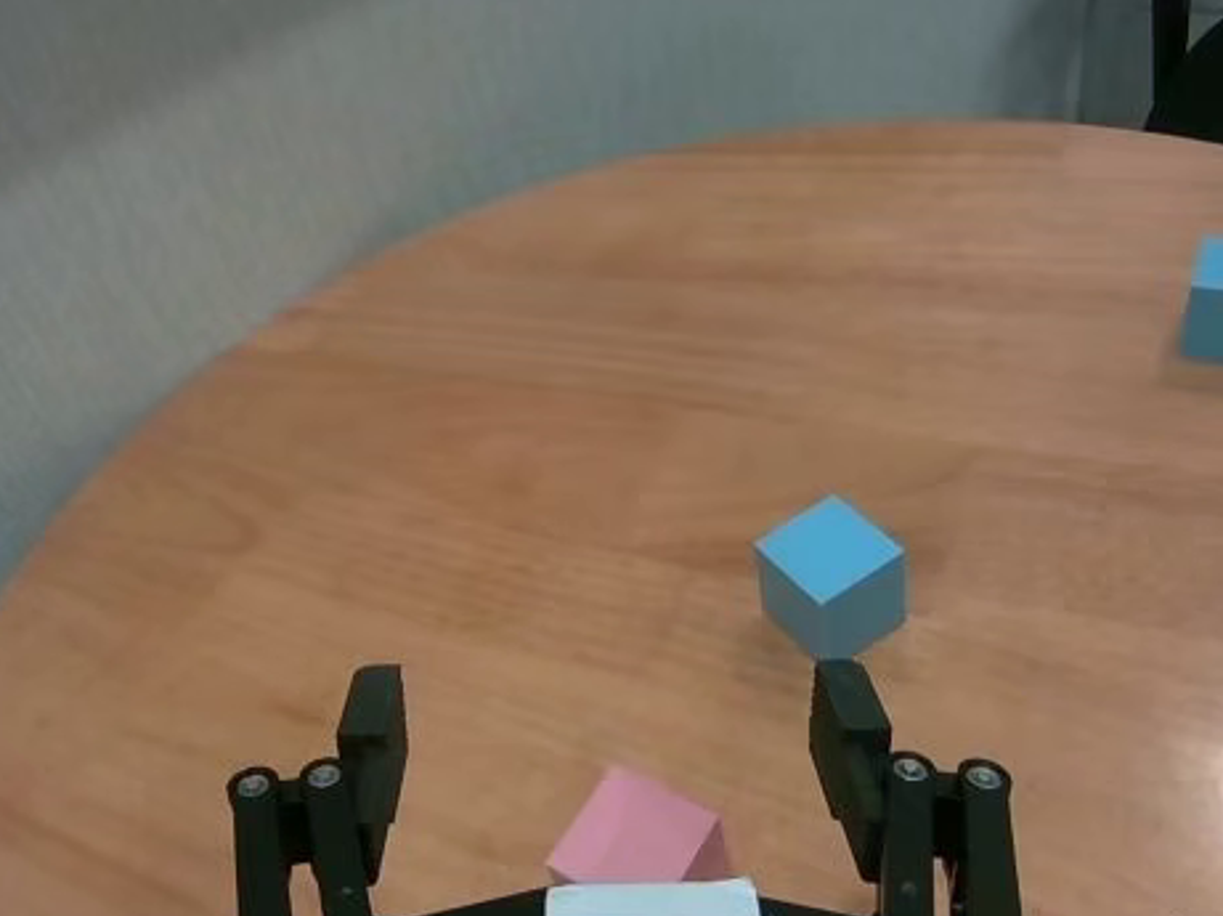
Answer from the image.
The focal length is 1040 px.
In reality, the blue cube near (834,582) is 0.042 meters wide.
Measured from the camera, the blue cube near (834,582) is 0.283 meters away.
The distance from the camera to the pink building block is 0.241 meters.
